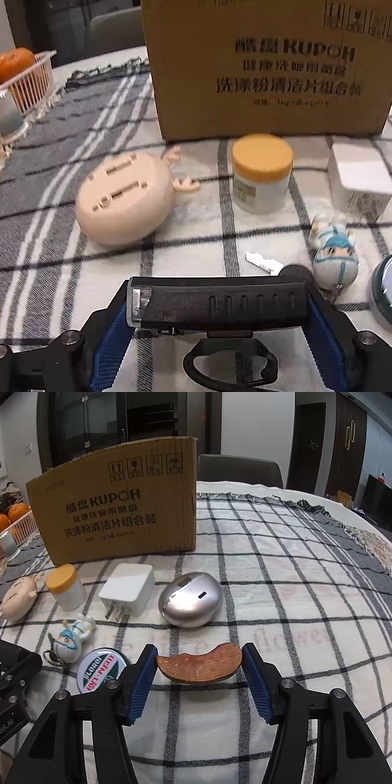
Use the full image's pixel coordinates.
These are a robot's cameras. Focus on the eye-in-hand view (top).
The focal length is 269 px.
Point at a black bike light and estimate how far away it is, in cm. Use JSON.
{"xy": [219, 303], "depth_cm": 9.4}
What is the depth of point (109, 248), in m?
0.168
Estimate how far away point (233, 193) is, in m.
0.190
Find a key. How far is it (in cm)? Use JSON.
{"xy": [263, 262], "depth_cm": 15.8}
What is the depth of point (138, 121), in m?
0.277
